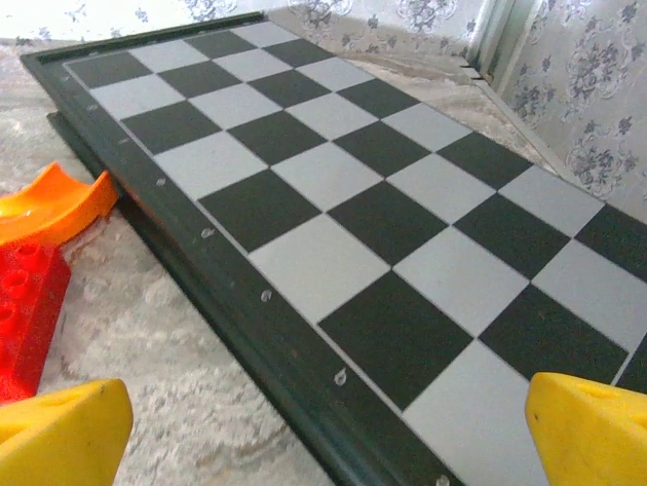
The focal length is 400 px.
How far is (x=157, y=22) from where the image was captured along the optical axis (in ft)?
1.275

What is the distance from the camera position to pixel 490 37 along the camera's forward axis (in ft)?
1.468

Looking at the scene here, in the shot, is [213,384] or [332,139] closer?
[213,384]

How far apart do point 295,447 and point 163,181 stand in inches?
4.91

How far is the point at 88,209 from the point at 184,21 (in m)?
0.278

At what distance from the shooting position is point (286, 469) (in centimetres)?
14.2

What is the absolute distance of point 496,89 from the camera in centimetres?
46.9

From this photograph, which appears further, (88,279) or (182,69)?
(182,69)

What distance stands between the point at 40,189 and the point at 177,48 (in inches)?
5.42

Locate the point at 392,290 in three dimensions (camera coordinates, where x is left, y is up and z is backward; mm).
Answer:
(-26, -18, -150)

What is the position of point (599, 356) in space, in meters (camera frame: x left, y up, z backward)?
(-0.096, -0.040, -0.138)

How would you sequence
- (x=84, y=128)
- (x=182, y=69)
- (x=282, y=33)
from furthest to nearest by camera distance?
(x=282, y=33), (x=182, y=69), (x=84, y=128)

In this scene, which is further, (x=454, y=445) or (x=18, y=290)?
(x=18, y=290)

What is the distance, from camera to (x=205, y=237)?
160mm

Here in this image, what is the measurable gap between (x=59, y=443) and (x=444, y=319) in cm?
11.6

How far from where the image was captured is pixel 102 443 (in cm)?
8.4

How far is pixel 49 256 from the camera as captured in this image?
17.3cm

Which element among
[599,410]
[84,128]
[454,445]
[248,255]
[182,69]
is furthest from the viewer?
[182,69]

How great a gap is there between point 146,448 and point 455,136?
21.2 cm

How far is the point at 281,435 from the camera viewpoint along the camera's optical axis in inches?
5.89

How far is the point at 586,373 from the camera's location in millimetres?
133

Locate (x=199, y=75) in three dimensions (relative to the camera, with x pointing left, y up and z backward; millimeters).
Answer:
(78, 106, -253)

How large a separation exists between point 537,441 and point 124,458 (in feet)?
0.435
